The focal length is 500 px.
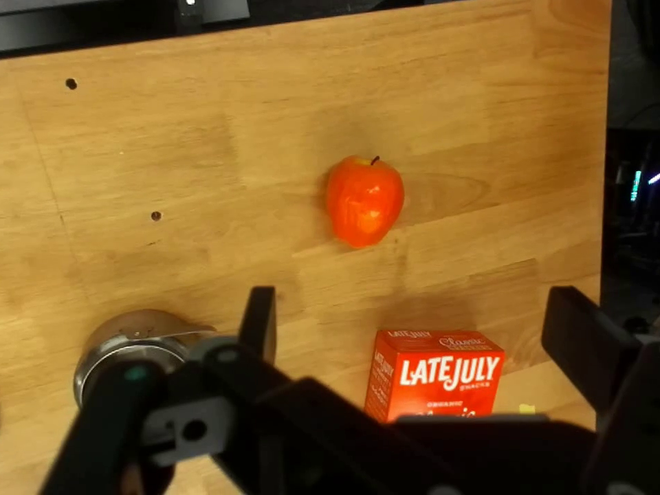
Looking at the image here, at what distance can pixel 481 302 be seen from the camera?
0.61 m

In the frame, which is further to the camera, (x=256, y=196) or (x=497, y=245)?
(x=497, y=245)

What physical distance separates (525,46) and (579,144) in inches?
5.34

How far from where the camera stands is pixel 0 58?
0.41m

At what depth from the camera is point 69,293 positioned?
47.2 centimetres

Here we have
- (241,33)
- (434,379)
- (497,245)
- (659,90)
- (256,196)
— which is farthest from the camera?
(659,90)

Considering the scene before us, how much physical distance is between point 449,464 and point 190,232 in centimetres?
43.8

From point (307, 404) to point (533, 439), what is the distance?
4.1cm

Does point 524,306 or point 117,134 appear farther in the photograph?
point 524,306

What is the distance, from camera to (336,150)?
1.671 ft

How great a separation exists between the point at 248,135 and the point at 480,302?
33.9 cm

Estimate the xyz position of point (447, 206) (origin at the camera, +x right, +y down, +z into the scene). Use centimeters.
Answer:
(13.1, -4.6, 56.4)

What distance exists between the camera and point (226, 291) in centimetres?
51.5

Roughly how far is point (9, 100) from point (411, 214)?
1.278 feet

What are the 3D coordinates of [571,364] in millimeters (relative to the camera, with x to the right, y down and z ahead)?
(70, 34, 147)

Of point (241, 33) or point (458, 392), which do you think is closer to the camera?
point (241, 33)

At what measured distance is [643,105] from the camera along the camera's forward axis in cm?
154.1

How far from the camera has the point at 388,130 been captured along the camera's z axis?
520 millimetres

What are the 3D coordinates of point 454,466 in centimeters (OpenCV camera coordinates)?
(2.0, 3.6, 8.2)

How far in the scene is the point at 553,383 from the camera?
0.68 meters

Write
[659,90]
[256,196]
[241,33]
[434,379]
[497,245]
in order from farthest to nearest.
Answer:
[659,90]
[497,245]
[434,379]
[256,196]
[241,33]

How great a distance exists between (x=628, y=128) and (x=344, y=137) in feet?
4.51

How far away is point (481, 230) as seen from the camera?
0.59 meters
